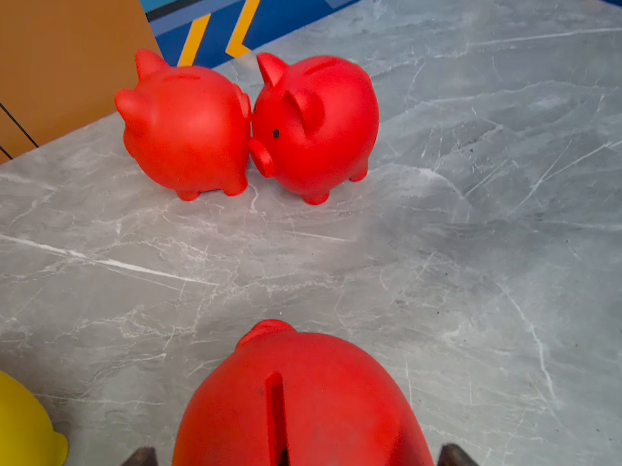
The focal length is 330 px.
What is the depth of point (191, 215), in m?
0.35
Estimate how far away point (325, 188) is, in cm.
30.2
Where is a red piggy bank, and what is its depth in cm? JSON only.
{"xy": [315, 122], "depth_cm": 25.3}
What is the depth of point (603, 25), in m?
0.42
